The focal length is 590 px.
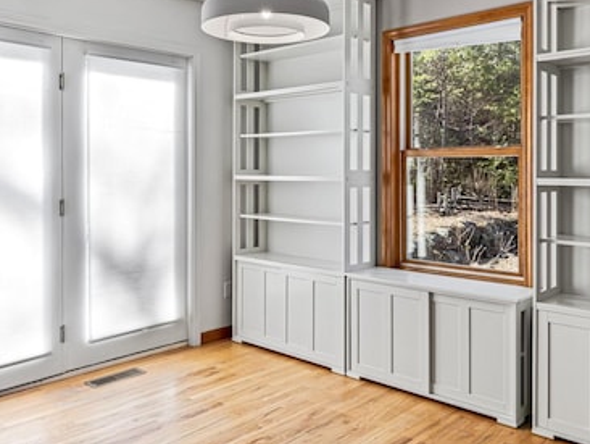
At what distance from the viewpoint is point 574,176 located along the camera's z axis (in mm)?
3180

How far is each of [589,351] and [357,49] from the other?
7.68 feet

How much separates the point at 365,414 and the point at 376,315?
0.63m

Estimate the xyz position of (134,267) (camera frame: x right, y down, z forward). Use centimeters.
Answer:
(-113, 31, 424)

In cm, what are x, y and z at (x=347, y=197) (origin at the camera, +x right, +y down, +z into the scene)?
(35, -17, 394)

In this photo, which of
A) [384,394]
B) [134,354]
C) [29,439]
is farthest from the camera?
[134,354]

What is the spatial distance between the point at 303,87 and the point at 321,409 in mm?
2073

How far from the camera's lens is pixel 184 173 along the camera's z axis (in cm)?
445

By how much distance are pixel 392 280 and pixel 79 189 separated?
210cm

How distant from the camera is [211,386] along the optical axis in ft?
12.3

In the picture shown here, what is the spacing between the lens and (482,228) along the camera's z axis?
3738 mm

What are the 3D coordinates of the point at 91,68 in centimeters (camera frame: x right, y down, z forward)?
(-135, -102, 388)

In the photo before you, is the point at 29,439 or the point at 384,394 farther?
the point at 384,394

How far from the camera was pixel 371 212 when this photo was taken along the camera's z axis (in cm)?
416

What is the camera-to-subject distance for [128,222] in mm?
4168

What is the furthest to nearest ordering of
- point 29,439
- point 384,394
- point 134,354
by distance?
point 134,354 → point 384,394 → point 29,439

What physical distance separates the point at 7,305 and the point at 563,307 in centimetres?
311

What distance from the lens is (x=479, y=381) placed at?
3.28 m

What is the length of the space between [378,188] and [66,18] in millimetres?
2347

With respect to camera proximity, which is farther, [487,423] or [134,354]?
[134,354]

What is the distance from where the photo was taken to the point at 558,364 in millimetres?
2943

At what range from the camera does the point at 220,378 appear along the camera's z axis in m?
3.89

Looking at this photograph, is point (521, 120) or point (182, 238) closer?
point (521, 120)
